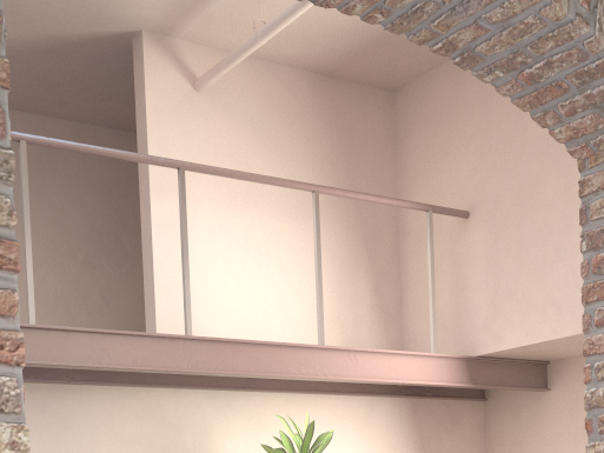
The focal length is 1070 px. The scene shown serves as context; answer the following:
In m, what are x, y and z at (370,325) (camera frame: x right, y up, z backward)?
(0.48, -0.68, -7.83)

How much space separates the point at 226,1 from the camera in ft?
23.3

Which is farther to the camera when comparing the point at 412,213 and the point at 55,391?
the point at 412,213

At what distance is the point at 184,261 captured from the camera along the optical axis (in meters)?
6.29

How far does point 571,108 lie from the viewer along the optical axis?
3.16m

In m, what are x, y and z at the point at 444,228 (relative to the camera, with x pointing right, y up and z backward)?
(0.98, -0.01, -7.68)

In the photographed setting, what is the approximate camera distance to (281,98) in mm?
7882

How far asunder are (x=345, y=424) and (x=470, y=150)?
6.60ft

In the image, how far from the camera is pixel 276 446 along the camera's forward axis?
23.3 feet

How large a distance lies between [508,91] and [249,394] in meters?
4.26

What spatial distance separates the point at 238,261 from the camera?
7402mm

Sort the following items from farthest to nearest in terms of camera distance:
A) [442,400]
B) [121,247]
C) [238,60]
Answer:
[121,247], [442,400], [238,60]

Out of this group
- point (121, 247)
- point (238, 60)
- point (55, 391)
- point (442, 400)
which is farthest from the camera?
point (121, 247)

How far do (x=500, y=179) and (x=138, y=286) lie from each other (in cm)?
316

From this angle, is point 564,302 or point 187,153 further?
point 187,153

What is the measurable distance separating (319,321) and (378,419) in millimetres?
1253

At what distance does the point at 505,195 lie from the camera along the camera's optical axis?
7.16 m

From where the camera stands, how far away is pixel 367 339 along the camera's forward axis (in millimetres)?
7792

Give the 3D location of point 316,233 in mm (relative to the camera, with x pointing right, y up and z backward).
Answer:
(87, -46, -6796)

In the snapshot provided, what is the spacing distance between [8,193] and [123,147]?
23.6 feet

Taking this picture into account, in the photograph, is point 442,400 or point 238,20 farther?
point 442,400

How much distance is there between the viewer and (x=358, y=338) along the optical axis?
7.75 metres

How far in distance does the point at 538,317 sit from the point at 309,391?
64.2 inches
